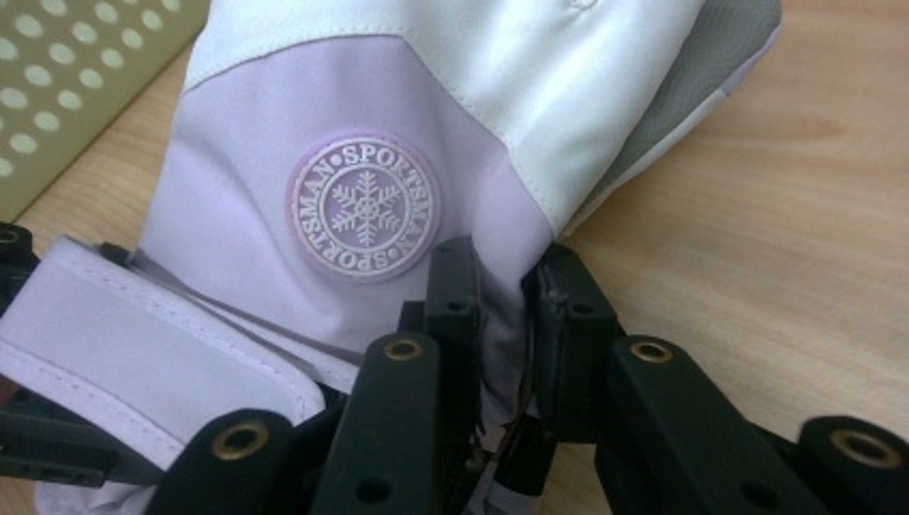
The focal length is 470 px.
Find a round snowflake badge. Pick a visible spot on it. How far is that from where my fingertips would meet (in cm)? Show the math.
Where the fingertips would meet: pixel (490, 284), depth ≈ 11.2 cm
Round snowflake badge: pixel (365, 207), depth ≈ 9.0 cm
Forward = object depth - fingertip depth = 9.0 - 11.2 = -2.2 cm
Right of the fingertips ≈ -2.6 cm
Down from the fingertips ≈ -1.6 cm
Total distance = √(forward² + right² + down²) = √((-2.2)² + (-2.6)² + (-1.6)²) = 3.8 cm
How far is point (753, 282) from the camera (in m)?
0.132
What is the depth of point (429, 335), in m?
0.074
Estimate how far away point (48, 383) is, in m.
0.077
